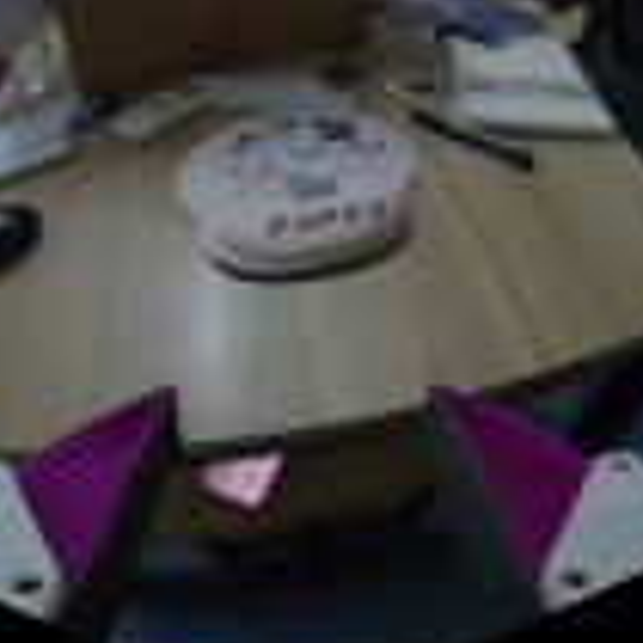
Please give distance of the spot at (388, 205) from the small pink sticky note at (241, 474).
~34.8 cm

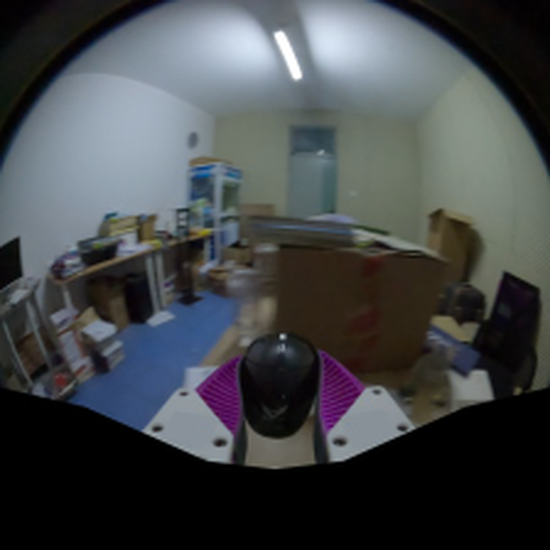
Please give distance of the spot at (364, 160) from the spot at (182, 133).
~322.4 cm

